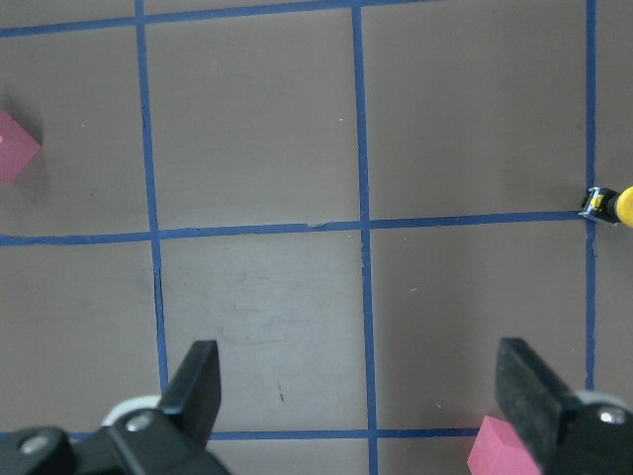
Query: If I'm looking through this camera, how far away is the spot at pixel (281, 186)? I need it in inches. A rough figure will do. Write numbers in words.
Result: Twenty inches.
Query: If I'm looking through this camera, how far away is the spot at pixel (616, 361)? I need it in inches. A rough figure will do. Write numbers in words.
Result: Twenty inches.
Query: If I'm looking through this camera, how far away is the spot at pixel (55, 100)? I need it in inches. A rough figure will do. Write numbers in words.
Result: Twenty inches.
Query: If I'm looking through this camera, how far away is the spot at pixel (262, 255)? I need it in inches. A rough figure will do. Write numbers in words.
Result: Twenty inches.
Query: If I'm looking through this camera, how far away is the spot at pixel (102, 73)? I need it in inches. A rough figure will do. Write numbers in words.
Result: Twenty inches.
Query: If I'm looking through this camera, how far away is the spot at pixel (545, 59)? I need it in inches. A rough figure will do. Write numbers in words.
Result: Nineteen inches.
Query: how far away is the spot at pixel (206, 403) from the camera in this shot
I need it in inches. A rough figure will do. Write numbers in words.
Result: Five inches.
